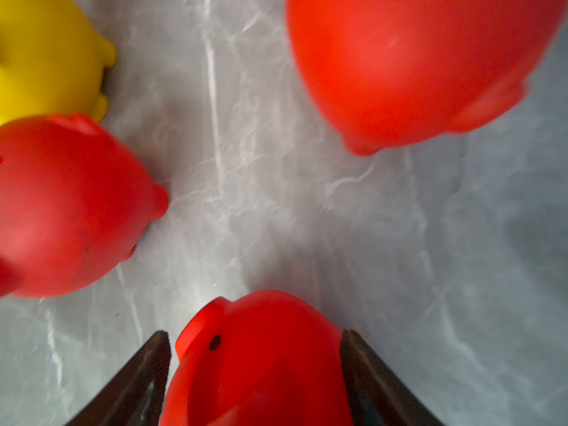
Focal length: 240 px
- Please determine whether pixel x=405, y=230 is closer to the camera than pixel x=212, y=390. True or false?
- false
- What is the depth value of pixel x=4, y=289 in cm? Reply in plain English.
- About 11.1 cm.
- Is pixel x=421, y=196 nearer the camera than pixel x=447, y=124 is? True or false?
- false
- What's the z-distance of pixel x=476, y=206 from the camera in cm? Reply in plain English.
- Around 16.4 cm.
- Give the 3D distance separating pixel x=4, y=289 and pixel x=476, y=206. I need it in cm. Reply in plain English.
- Approximately 27.7 cm.
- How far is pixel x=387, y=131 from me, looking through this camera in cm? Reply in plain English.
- It's about 11.6 cm away.
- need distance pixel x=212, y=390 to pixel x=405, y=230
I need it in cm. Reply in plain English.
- About 14.4 cm, straight-line.
